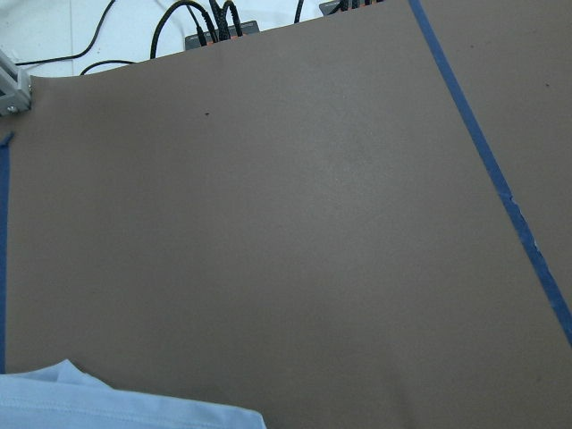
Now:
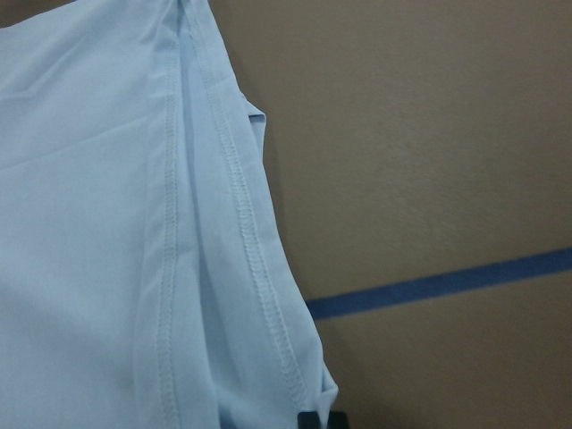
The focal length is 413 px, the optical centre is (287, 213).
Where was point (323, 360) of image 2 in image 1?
out of view
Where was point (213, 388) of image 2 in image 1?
out of view
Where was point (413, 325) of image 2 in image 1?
out of view
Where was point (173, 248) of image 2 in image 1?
out of view
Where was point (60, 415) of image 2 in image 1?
out of view
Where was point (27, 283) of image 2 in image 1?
out of view
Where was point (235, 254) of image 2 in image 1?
out of view
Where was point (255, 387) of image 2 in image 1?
out of view
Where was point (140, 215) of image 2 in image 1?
out of view
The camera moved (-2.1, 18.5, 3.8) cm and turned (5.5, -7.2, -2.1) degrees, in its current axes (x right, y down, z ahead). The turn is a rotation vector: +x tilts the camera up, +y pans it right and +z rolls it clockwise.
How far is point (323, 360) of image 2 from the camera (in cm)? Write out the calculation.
In image 1: out of view, so can't triangulate
Depth by eye ~ 17.7 cm
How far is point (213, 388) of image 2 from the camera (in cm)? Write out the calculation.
In image 1: out of view, so can't triangulate
Depth by eye ~ 17.4 cm
